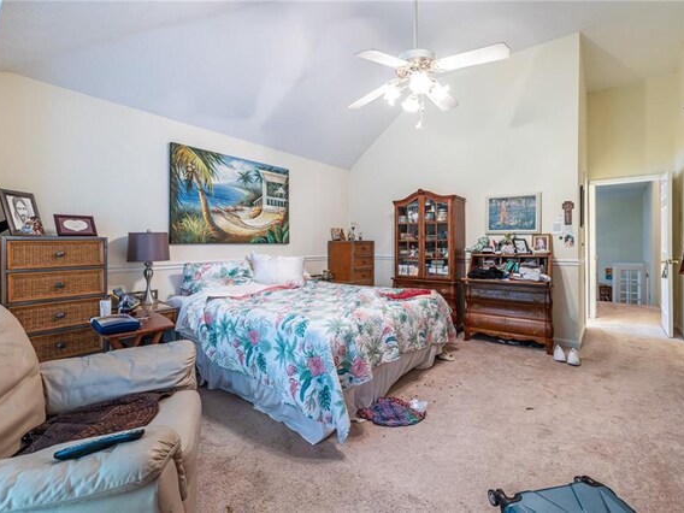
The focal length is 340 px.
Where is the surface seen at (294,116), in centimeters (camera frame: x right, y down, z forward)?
(-58, -172, 416)

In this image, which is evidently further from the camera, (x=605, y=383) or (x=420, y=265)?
(x=420, y=265)

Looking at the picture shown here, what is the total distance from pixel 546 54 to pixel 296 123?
3025 millimetres

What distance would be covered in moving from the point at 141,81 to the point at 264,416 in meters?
2.96

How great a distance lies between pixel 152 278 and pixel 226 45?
2265mm

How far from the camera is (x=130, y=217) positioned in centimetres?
315

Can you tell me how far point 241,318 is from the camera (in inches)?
95.8

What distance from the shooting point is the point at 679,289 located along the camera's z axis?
445 centimetres

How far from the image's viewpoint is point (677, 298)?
4.47m

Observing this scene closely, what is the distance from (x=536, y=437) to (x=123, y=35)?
3.99 m

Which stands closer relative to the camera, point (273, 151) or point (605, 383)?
point (605, 383)

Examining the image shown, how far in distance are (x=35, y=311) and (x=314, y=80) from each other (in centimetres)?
330

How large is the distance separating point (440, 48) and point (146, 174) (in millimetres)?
3412

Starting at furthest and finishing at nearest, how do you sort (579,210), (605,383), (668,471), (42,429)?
(579,210) → (605,383) → (668,471) → (42,429)

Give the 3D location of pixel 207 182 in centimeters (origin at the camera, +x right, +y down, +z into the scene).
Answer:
(-147, -81, 372)

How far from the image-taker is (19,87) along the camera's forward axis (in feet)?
8.34

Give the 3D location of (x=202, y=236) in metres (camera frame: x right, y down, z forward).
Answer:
(-1.51, -0.22, 3.69)

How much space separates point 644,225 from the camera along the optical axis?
709 centimetres

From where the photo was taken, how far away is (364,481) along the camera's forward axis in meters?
1.70

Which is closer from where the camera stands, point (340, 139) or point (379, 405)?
point (379, 405)

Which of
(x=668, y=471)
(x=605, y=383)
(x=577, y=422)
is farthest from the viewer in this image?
(x=605, y=383)

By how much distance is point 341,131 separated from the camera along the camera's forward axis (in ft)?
15.8

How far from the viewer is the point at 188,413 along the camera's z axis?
1.39 meters
